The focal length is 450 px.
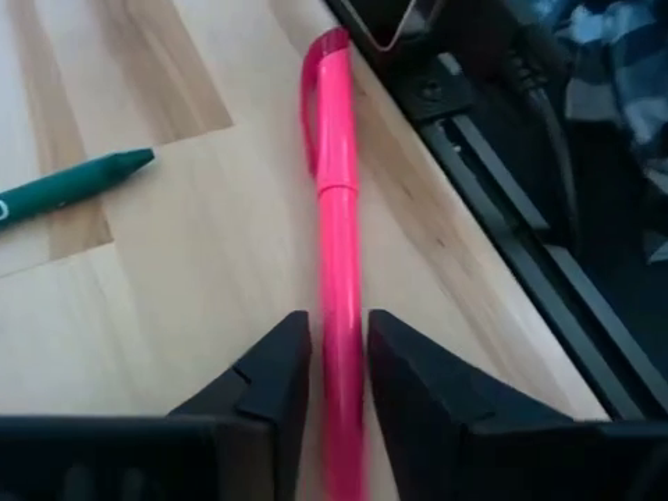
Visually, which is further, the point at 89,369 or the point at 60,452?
the point at 89,369

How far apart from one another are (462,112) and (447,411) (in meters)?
0.096

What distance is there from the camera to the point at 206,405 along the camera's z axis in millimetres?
61

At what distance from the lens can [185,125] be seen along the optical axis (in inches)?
4.48

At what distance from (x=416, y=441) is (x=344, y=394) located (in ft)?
0.061

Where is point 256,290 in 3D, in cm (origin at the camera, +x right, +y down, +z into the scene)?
(-1.7, 0.9, 10.0)

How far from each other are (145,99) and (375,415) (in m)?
0.096

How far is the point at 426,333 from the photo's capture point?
0.342ft

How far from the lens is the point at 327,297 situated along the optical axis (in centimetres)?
9.5

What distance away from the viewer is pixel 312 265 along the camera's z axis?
105mm

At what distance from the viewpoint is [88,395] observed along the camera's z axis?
83 millimetres

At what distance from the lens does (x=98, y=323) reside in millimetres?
89

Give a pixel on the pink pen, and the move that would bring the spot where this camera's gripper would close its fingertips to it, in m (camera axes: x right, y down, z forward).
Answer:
(329,181), offset (-0.002, -0.036, -0.007)

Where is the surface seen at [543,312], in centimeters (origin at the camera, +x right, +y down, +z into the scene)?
(5.1, 1.5, 11.4)

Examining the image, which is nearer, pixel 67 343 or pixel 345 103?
pixel 67 343

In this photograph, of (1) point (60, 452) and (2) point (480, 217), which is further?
(2) point (480, 217)

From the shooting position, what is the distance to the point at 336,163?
0.339 feet

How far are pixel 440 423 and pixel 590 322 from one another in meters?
0.071
